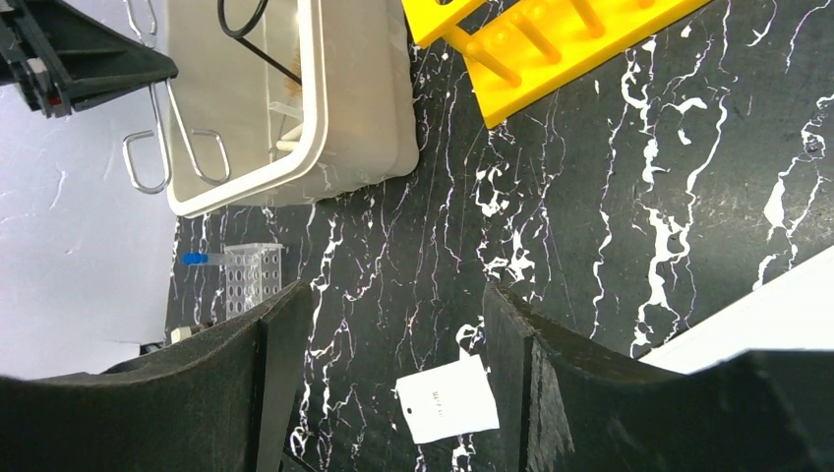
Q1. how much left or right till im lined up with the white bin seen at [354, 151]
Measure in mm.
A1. left by 36 millimeters

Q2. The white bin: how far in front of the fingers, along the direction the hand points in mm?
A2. 169 millimeters

